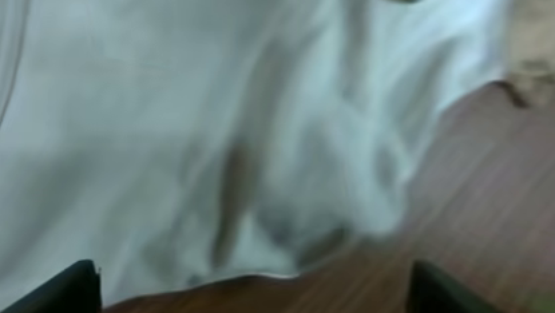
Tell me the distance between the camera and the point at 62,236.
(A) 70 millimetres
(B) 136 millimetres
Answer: (B) 136 millimetres
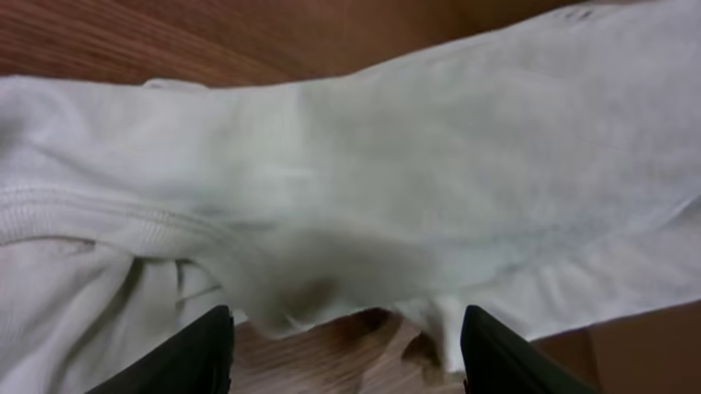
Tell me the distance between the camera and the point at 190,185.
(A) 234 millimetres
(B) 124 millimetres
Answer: (B) 124 millimetres
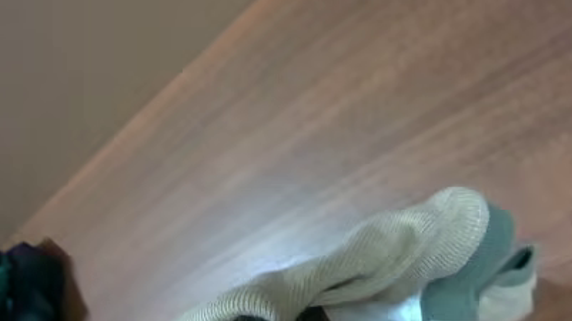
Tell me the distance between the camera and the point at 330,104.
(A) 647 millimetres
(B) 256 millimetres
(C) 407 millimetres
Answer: (C) 407 millimetres
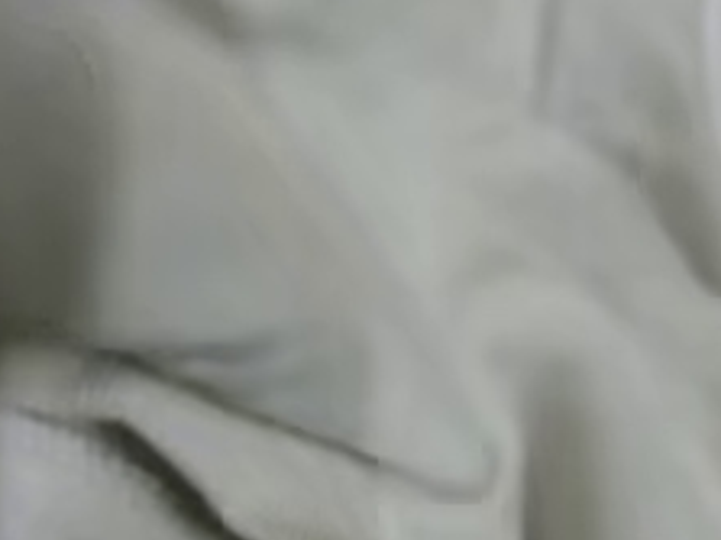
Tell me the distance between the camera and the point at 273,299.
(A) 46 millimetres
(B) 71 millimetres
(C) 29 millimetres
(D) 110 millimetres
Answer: (D) 110 millimetres
